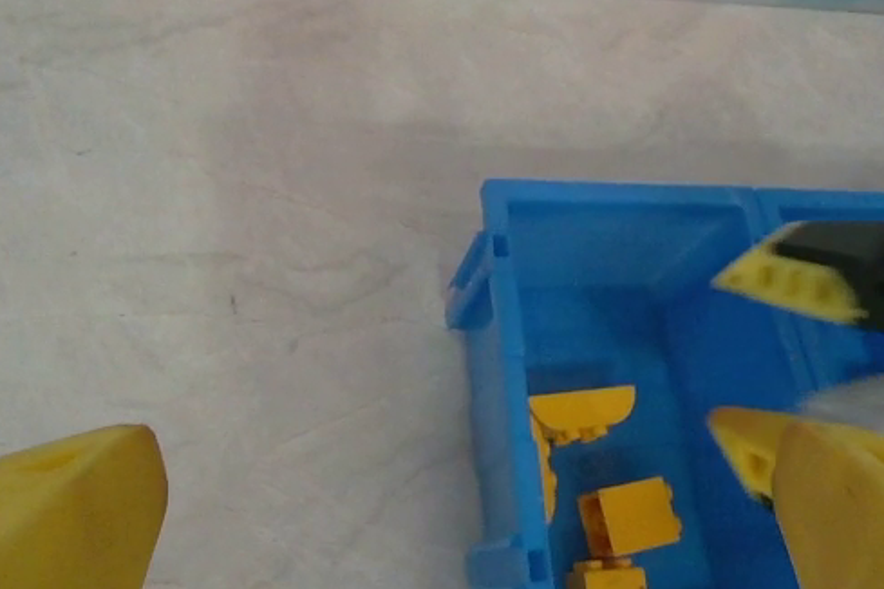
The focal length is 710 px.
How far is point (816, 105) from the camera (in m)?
0.59
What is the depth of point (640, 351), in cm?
44.3
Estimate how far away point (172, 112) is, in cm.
45.6
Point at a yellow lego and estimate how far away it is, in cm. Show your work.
Location: (626, 517)
Opposite edges: (586, 529), (671, 508)
Size in the image = √((671 - 586)² + (529 - 508)²) = 88 px
Real size ≈ 4.7 cm
Depth = focal length × real size / size in the image = 710 × 4.7 / 88 = 37.9 cm
